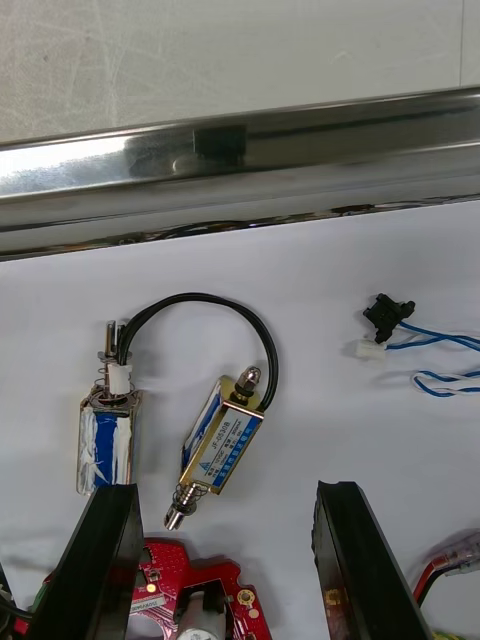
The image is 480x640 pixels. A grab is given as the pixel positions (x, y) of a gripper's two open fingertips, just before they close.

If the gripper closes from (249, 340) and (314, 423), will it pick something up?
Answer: No

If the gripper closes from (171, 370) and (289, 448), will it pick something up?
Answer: Yes

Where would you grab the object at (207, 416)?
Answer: [[173, 402], [246, 475]]

